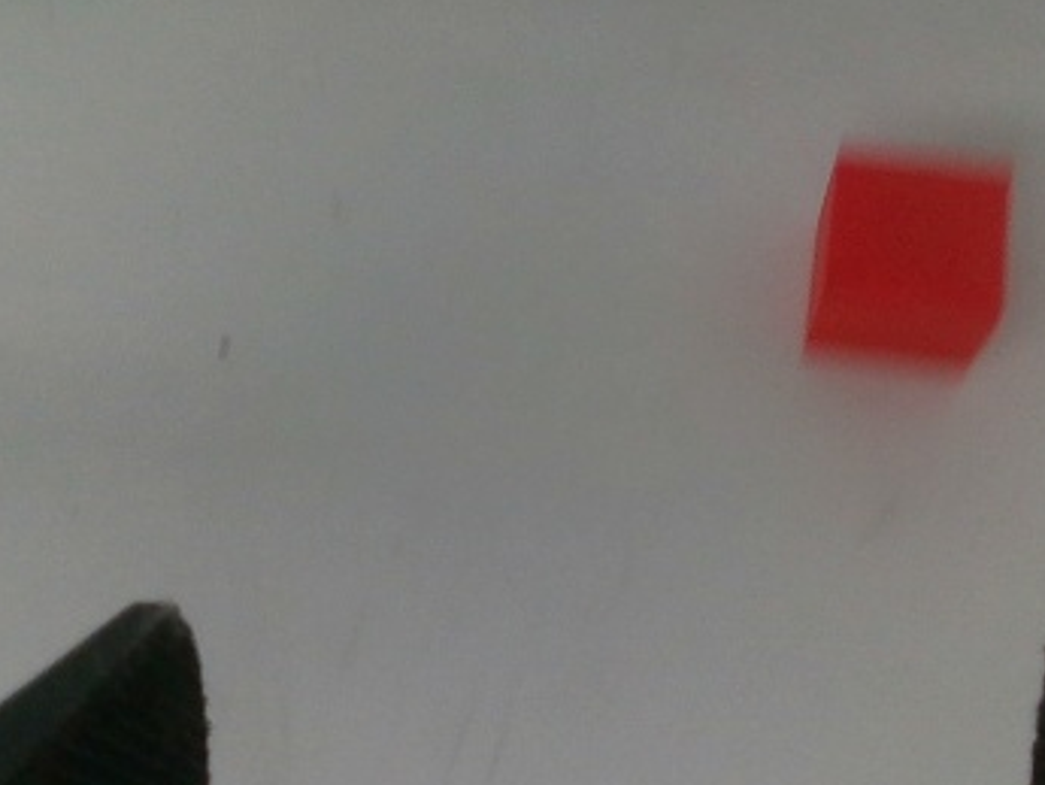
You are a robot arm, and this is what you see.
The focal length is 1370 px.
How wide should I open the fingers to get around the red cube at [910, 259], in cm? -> About 5.3 cm across.
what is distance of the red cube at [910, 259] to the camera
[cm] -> Roughly 37.8 cm.
